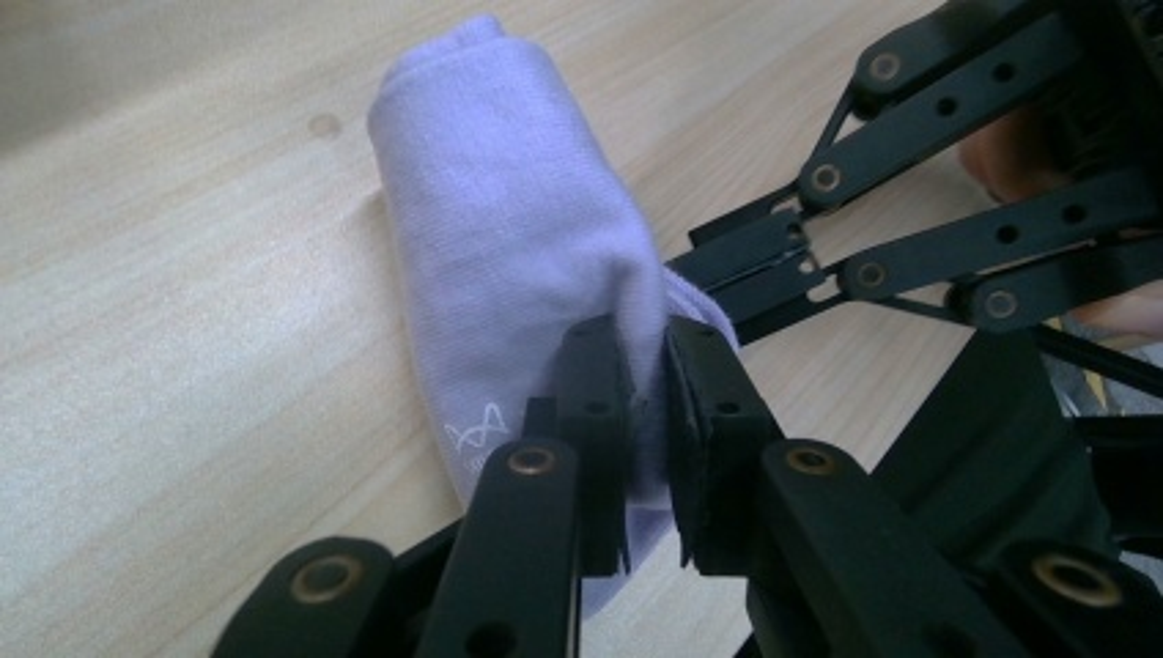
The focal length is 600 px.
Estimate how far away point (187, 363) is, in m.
0.109
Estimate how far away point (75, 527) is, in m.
0.099
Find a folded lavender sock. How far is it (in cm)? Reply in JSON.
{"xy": [508, 234], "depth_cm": 8.5}
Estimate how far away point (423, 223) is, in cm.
8.6
